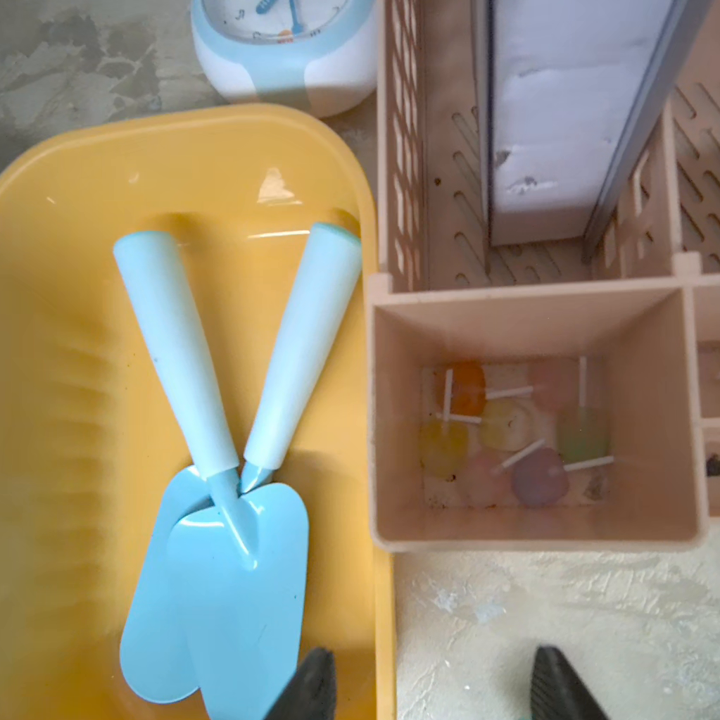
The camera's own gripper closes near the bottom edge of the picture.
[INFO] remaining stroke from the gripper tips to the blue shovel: 8.6 cm.
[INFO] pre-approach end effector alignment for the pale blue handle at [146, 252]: Left by 12.4 cm, up by 5.6 cm.
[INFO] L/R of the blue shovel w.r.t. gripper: Left.
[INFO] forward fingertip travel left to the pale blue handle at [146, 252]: 14.8 cm.
